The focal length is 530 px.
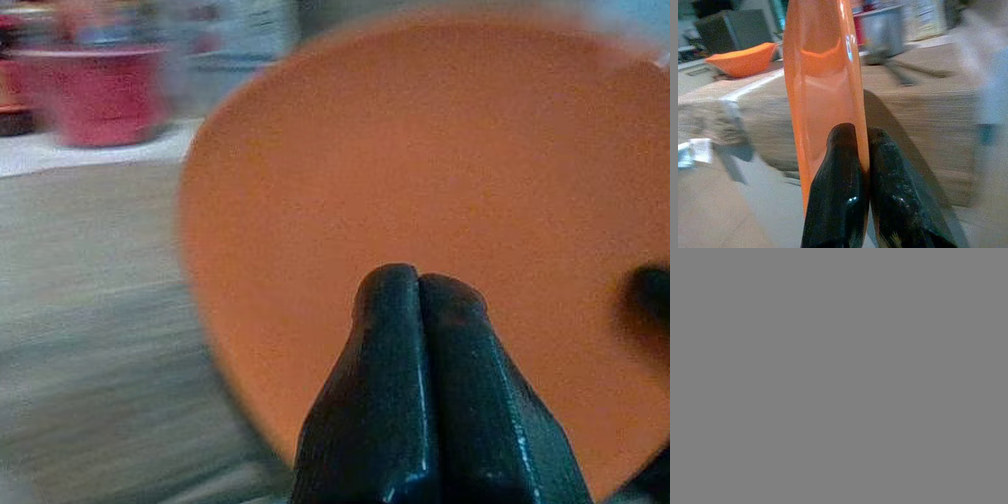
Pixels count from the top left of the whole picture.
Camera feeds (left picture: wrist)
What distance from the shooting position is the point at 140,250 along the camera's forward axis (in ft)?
1.003

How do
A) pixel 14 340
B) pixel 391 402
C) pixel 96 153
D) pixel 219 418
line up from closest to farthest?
pixel 391 402 < pixel 14 340 < pixel 219 418 < pixel 96 153

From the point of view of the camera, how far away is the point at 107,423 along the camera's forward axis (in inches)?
10.83

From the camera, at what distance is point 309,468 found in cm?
6.2

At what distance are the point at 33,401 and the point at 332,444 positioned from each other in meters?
0.244

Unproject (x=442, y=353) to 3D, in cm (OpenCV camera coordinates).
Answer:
(1.4, 1.4, 6.9)

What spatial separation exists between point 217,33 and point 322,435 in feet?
1.828

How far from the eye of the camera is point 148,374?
0.902 feet

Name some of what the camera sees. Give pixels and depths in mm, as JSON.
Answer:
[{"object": "pale printed container", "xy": [229, 7], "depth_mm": 530}]

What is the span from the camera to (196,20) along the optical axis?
1.818 feet

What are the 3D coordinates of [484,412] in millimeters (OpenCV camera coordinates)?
(17, 19, 60)

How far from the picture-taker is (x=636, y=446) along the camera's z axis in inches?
7.59

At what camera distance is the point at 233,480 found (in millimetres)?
333

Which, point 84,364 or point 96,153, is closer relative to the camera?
point 84,364

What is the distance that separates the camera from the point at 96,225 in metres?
0.342

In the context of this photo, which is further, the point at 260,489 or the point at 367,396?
the point at 260,489

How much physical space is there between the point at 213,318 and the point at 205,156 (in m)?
0.077

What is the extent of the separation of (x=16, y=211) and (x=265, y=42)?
316 millimetres
